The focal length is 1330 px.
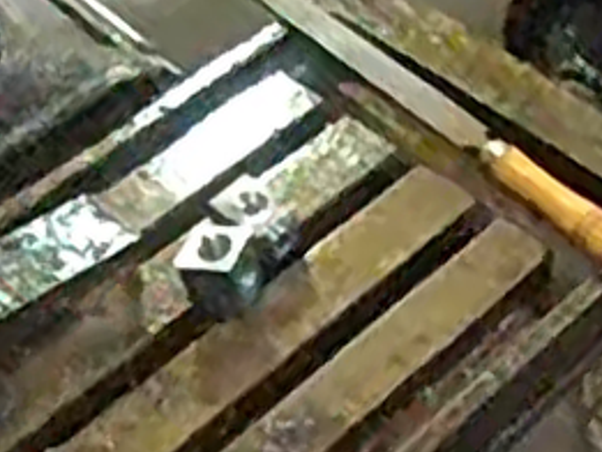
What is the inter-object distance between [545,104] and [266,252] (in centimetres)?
17.2

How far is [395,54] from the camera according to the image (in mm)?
670

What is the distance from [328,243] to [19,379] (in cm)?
14.6

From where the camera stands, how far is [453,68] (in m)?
0.677

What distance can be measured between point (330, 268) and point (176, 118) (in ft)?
0.442

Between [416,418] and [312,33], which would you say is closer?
[416,418]

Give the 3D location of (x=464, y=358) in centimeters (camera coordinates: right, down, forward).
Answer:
(7.0, 5.7, 56.3)

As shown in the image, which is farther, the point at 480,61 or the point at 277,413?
the point at 480,61

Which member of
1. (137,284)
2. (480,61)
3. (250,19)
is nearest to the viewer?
(137,284)

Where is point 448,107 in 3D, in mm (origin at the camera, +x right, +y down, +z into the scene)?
(72, -58, 644)

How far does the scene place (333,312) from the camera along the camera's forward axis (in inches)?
22.45

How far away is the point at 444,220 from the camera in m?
0.600

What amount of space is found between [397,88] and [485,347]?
157mm

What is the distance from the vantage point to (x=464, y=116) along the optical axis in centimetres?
63.5

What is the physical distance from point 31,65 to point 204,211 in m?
0.135

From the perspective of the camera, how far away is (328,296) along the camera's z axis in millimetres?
582

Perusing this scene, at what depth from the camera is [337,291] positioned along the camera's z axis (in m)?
0.584

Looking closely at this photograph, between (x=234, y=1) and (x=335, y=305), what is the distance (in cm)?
171.4

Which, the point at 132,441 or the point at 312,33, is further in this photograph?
the point at 312,33

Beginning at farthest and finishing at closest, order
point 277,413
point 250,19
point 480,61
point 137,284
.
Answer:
1. point 250,19
2. point 480,61
3. point 137,284
4. point 277,413

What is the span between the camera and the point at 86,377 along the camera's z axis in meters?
0.570

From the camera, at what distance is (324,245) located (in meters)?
0.598

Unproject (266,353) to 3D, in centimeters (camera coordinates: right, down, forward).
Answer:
(-1.4, 5.4, 56.3)
